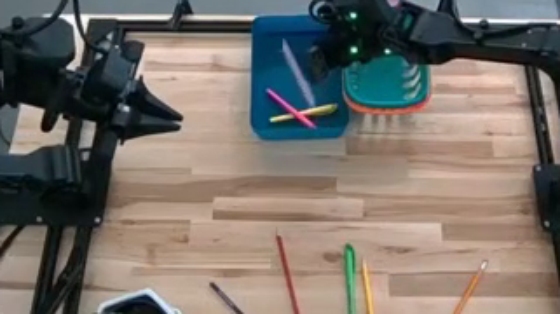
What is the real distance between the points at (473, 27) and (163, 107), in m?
0.440
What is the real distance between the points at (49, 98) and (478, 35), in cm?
56.2
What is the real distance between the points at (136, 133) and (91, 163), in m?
0.084
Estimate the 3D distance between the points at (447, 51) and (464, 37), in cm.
3.3
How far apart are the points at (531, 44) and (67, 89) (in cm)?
58.6
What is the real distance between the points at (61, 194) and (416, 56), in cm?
60.9
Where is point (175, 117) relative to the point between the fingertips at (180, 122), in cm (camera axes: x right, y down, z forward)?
-0.7, -0.7, -0.2
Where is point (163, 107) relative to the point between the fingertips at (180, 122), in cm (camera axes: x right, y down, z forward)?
-2.1, -2.1, -1.1
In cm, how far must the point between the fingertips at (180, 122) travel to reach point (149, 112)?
4.4
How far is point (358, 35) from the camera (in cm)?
88.2
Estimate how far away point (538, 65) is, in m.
0.718
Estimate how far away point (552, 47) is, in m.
0.697
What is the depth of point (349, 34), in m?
0.886
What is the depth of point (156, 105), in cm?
73.9
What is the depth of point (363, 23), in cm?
82.6
